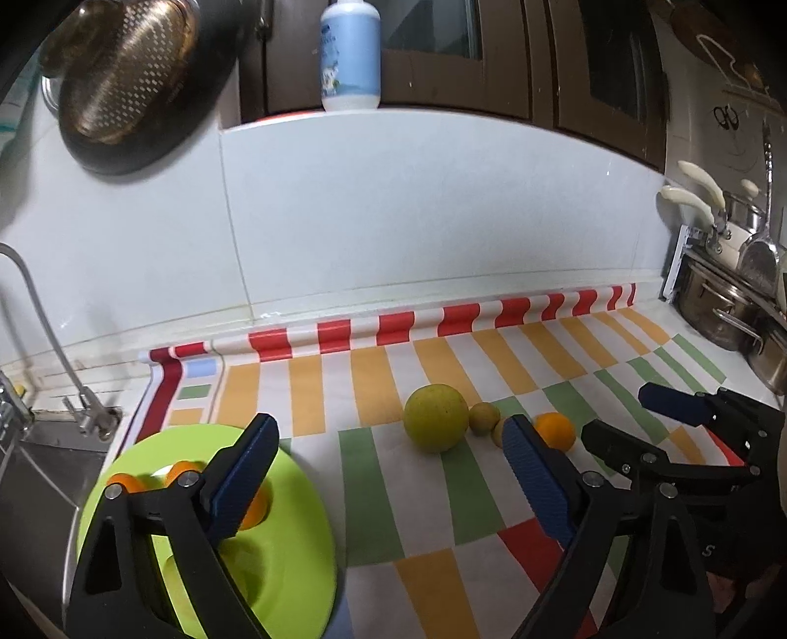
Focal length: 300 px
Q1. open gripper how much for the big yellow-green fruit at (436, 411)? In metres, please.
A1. Side to side, the width of the big yellow-green fruit at (436, 411) is about 0.047 m.

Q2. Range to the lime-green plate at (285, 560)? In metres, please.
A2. In camera coordinates, the lime-green plate at (285, 560) has a depth of 0.136 m.

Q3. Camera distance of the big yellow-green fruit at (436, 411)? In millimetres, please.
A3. In this image, the depth of the big yellow-green fruit at (436, 411) is roughly 203 mm.

